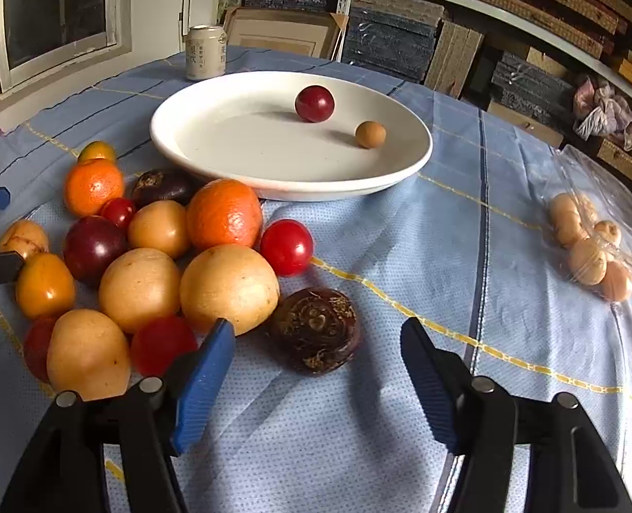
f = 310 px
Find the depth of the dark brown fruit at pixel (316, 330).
13.4 cm
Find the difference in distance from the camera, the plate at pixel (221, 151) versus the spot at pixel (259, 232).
8.3 cm
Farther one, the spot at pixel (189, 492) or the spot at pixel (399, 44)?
the spot at pixel (399, 44)
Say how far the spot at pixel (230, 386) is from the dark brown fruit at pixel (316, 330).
4.7 cm
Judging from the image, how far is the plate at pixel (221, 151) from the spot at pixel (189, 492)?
24.9 cm
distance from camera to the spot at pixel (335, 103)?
33.8 cm
